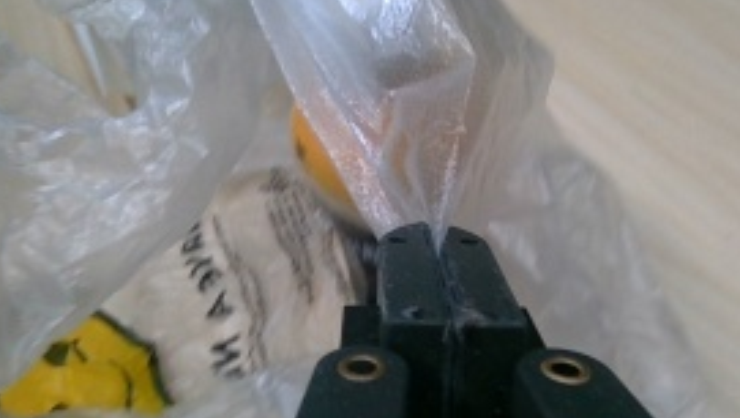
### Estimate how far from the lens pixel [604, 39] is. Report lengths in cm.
37 centimeters

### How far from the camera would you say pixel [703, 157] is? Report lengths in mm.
303 millimeters

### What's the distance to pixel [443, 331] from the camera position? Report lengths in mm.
75 millimeters

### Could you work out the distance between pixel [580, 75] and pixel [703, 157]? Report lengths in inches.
3 inches

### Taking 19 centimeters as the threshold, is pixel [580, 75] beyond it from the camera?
yes

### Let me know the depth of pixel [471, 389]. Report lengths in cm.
7 centimeters

